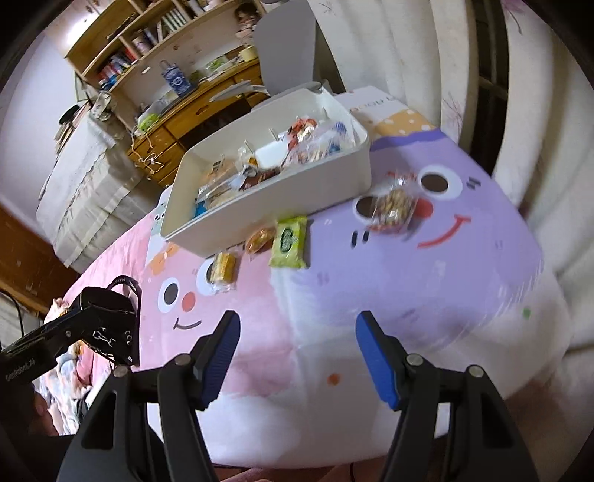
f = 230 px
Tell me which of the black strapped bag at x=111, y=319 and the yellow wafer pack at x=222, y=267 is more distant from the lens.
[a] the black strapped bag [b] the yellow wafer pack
a
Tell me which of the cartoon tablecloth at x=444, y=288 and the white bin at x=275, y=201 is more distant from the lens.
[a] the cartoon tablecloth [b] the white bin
b
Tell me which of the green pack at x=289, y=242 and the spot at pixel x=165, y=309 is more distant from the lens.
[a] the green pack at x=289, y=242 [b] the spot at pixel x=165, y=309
b
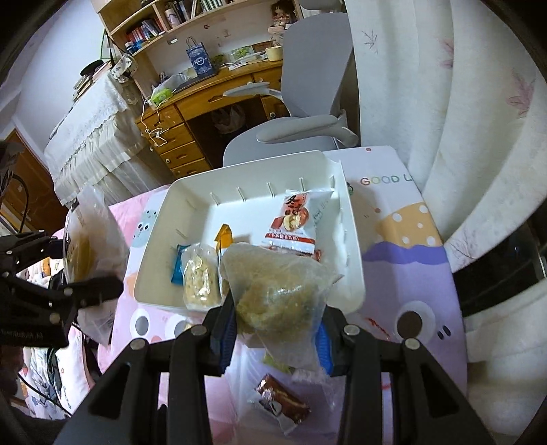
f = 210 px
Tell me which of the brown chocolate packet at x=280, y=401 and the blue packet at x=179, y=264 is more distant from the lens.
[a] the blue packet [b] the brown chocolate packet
a
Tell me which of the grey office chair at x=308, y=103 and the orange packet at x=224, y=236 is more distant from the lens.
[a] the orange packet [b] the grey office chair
b
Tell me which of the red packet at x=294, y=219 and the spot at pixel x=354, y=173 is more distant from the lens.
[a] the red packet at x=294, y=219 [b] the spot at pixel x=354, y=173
b
